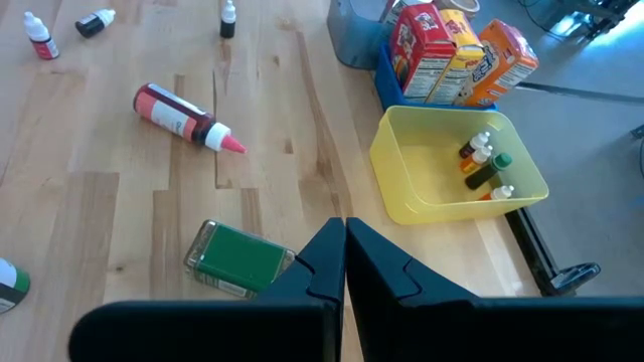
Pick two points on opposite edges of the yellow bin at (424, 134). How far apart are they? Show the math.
True size: about 19.1 cm
Opposite edges: (374, 168), (528, 153)
Size in the image = sqrt((528 - 374)^2 + (168 - 153)^2) = 155 px
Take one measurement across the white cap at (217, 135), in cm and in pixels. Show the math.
True size: about 2.8 cm
Opposite edges: (210, 148), (224, 125)
Size in the image = sqrt((224 - 210)^2 + (148 - 125)^2) = 27 px
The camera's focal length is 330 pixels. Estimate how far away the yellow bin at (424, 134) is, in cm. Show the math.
Depth = focal length * true size / size in the image = 330 * 19.1 / 155 = 40.7 cm
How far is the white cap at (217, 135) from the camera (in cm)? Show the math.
Depth = focal length * true size / size in the image = 330 * 2.8 / 27 = 34.2 cm
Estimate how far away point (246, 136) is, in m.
0.37
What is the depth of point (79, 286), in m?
0.26
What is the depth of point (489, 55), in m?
0.40
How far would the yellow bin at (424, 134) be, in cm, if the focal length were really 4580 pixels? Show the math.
Depth = focal length * true size / size in the image = 4580 * 19.1 / 155 = 564.4 cm
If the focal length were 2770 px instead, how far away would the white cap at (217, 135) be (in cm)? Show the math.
Depth = focal length * true size / size in the image = 2770 * 2.8 / 27 = 287.3 cm
